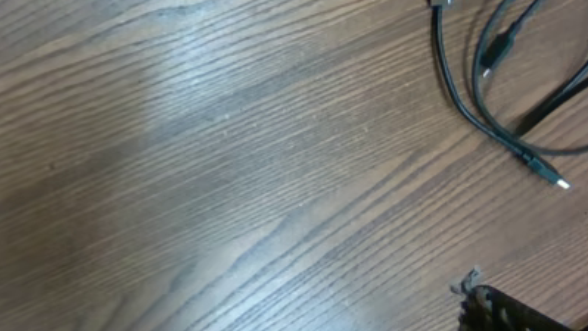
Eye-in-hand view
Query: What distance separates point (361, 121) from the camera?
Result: About 337 mm
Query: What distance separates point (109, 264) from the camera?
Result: About 301 mm
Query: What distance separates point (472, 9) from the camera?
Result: About 348 mm
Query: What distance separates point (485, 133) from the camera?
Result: About 370 mm
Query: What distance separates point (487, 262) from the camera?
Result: About 392 mm
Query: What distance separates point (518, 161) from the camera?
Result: About 383 mm
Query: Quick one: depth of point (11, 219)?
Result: About 277 mm
